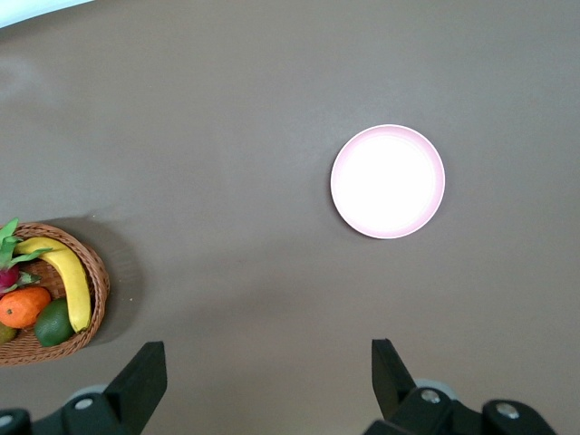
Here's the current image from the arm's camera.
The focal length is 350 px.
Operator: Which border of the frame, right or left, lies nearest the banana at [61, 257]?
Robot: left
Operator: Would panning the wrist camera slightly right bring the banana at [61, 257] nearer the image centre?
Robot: no
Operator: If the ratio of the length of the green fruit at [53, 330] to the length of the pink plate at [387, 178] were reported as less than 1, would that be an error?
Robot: no
